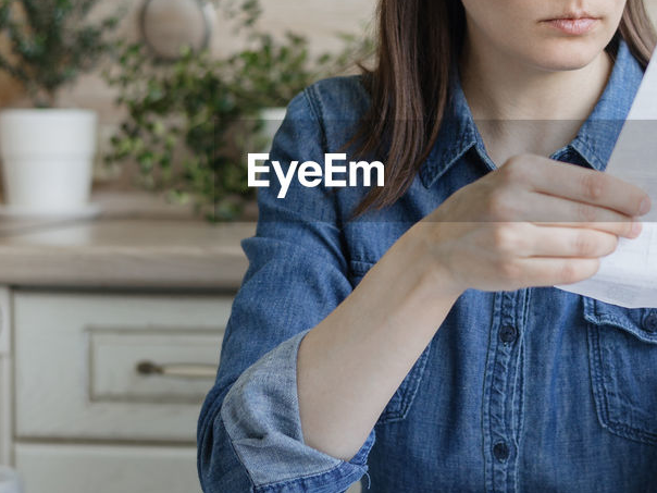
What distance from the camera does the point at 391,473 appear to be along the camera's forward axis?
3.73 ft

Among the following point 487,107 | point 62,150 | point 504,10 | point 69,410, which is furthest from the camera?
point 62,150

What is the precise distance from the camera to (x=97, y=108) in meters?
2.17

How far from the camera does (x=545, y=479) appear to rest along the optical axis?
1.10m

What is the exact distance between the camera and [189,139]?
1.93 metres

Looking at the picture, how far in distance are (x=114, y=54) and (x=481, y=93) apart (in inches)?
42.7

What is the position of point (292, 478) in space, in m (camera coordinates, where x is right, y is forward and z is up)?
(-0.03, 0.91, -0.17)

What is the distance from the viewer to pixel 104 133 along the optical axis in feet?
7.11

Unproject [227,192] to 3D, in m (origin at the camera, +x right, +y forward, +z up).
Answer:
(-0.16, 1.94, 0.09)

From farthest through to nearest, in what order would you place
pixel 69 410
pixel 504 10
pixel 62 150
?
pixel 62 150 → pixel 69 410 → pixel 504 10

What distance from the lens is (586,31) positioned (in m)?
1.00

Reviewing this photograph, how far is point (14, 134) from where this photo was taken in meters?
2.05

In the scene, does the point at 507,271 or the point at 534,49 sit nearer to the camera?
the point at 507,271

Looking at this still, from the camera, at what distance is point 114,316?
1670 millimetres

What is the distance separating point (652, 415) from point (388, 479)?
0.82 feet

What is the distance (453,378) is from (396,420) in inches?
2.6

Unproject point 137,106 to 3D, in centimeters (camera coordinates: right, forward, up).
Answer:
(-31, 199, 23)

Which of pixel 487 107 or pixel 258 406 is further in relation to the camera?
pixel 487 107

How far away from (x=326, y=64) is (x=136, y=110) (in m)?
0.32

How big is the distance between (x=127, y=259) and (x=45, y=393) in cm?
23

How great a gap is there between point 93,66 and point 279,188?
3.53ft

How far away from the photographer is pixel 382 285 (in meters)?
0.88

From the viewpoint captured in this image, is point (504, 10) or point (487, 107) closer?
point (504, 10)
